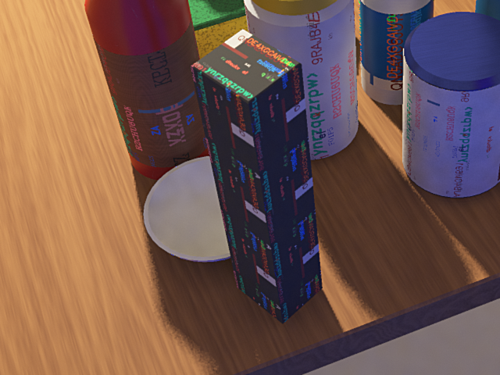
The box at x=262, y=169 vs the can at x=452, y=105: is the first one nearer the camera? Answer yes or no. yes
Along the viewing direction, how far away is the surface at x=423, y=79? 23.3 inches
distance from camera to the surface at x=432, y=352? 59.4 inches
Need to know the nearer one: the surface at x=236, y=120 or the surface at x=195, y=251. the surface at x=236, y=120
